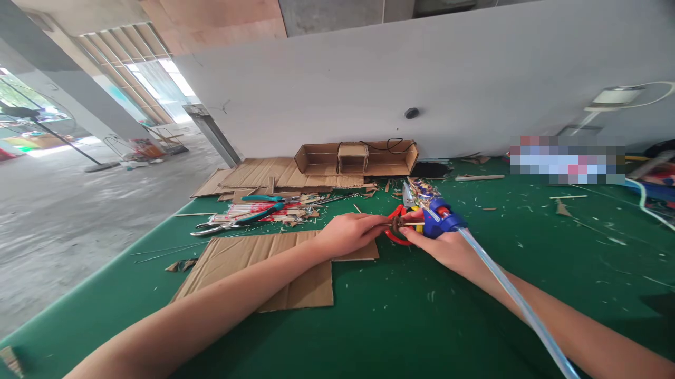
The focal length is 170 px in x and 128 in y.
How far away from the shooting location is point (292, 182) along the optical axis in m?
0.47

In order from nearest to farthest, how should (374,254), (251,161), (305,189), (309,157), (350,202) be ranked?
1. (374,254)
2. (350,202)
3. (305,189)
4. (309,157)
5. (251,161)

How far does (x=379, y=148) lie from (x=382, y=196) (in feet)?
0.56

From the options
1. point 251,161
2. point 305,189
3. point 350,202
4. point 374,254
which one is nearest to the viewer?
point 374,254

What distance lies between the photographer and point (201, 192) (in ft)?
1.63

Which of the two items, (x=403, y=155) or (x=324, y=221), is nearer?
(x=324, y=221)

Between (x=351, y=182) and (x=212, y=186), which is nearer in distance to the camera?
(x=351, y=182)

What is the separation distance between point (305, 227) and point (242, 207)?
0.20 m

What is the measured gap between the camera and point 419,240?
234mm

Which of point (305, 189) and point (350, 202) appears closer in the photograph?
point (350, 202)

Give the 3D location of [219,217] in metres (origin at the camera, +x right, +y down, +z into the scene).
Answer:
(-0.282, 0.089, 0.401)

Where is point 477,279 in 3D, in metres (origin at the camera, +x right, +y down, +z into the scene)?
(0.170, 0.142, 0.198)

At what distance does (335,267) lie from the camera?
0.892ft

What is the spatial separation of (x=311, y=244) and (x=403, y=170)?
350 mm

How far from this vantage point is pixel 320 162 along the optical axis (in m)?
0.53

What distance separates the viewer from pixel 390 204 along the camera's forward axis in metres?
0.40

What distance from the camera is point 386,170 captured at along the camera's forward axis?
0.46 metres

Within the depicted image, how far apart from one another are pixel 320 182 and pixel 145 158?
4.11 metres

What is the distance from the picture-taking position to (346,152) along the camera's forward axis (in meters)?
0.42

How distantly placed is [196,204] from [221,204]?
82mm

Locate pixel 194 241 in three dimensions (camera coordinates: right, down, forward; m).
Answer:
(-0.298, 0.145, 0.349)

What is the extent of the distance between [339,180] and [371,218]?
212 mm

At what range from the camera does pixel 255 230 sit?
361mm
